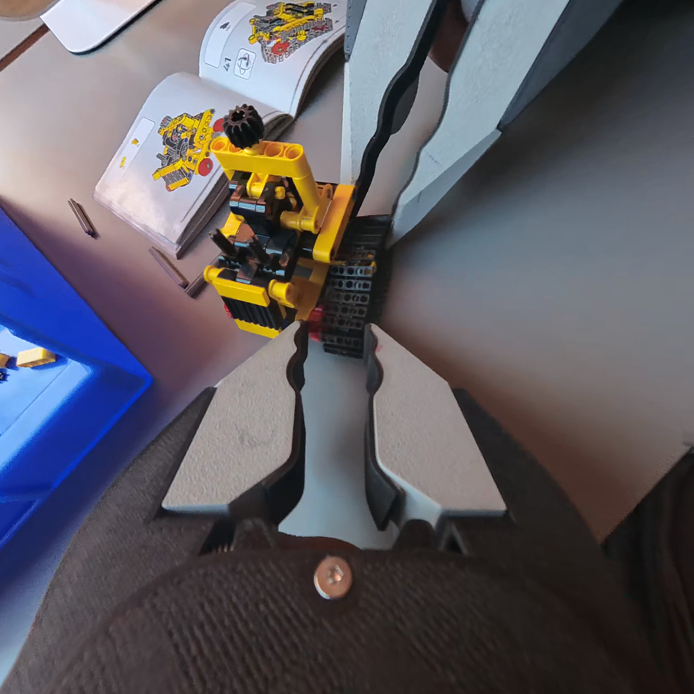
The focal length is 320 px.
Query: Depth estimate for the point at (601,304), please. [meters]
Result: 0.147 meters
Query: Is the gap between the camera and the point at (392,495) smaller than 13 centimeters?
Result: Yes
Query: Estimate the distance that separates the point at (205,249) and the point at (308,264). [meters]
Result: 0.088 meters
